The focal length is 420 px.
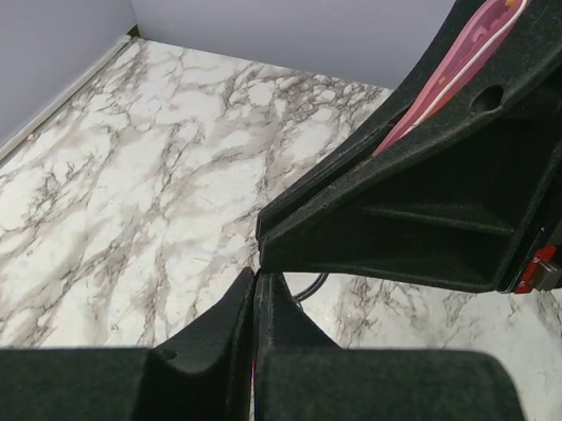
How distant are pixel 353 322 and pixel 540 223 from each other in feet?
0.95

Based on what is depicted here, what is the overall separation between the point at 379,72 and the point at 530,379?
18.63 inches

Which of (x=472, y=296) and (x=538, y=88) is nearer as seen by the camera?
(x=538, y=88)

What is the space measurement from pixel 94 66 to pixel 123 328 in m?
0.48

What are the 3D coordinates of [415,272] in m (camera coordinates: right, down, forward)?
(0.046, 0.021, 0.142)

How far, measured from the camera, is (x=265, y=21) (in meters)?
0.67

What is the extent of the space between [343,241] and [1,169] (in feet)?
1.91

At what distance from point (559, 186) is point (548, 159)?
10 millimetres

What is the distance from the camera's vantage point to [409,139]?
124mm

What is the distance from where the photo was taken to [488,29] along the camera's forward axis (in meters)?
0.12

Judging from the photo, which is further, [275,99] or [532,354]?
[275,99]

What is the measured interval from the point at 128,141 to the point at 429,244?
516 millimetres

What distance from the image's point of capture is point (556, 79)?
0.377 ft

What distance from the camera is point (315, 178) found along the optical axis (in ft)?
0.45

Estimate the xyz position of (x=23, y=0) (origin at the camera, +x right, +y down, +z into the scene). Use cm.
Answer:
(-35.4, -28.8, 57.5)

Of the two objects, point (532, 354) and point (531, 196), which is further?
point (532, 354)

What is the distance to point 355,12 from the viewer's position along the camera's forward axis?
0.60 m

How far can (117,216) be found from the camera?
1.622ft

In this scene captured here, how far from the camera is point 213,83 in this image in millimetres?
645

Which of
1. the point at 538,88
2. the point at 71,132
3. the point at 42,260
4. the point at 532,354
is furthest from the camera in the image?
the point at 71,132

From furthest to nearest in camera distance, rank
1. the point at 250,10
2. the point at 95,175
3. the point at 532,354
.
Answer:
the point at 250,10 > the point at 95,175 > the point at 532,354

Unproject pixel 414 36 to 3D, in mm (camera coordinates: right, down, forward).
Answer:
(187, -244, 590)

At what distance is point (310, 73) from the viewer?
64.6 cm
